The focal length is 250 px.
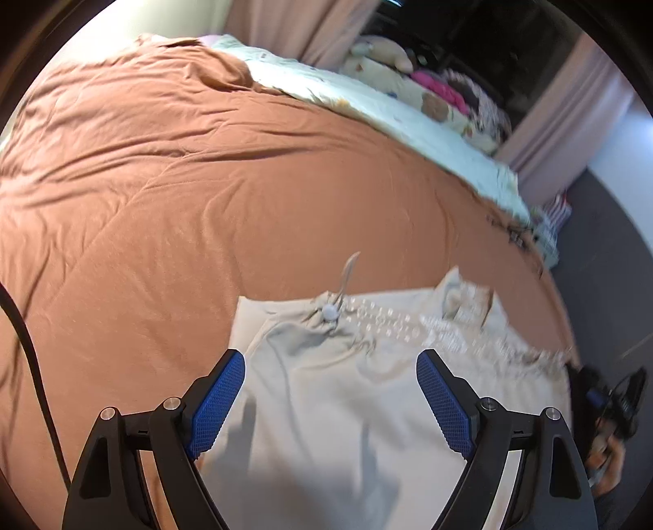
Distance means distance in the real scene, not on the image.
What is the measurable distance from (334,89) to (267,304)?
2.580 feet

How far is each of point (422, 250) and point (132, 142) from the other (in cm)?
51.7

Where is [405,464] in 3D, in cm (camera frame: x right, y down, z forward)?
(7.3, 17.5, 18.5)

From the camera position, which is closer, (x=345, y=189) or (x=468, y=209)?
(x=345, y=189)

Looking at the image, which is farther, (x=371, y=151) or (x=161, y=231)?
(x=371, y=151)

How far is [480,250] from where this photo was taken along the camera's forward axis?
50.4 centimetres

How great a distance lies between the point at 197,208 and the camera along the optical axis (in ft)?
0.886

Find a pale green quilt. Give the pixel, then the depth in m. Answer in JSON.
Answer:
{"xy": [367, 106], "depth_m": 0.676}

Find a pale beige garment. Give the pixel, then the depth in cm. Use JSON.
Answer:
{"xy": [367, 400], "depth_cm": 21.4}

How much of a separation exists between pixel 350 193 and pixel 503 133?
166.1cm

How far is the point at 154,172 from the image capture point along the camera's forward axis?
271mm

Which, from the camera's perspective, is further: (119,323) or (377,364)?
(377,364)

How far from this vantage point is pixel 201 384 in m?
0.078

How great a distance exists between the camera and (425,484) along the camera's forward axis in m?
0.176

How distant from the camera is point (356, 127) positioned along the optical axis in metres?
0.616

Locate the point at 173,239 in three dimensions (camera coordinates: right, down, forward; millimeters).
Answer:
(-167, -45, 234)

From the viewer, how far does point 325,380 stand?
0.210 m

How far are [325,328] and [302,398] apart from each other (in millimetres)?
72

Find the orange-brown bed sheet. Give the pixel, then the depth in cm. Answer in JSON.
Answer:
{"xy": [172, 196], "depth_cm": 26.4}

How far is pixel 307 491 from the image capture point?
145 mm
